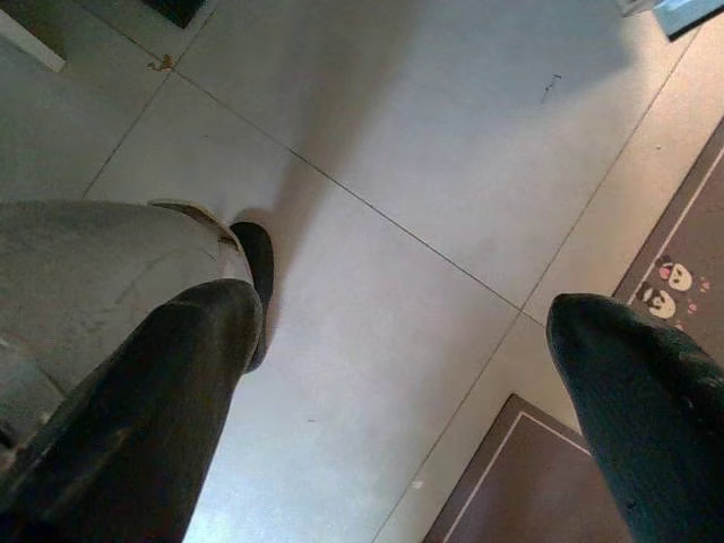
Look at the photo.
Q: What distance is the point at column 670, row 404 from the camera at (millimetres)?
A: Approx. 64 mm
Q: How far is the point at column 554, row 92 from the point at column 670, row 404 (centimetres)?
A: Approx. 65.6 cm
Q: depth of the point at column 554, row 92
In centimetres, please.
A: Approx. 62.6 cm
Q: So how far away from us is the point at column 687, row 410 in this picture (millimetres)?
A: Approx. 62 mm
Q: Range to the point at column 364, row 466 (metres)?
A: Approx. 0.626 m
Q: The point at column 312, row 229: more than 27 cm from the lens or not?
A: Yep
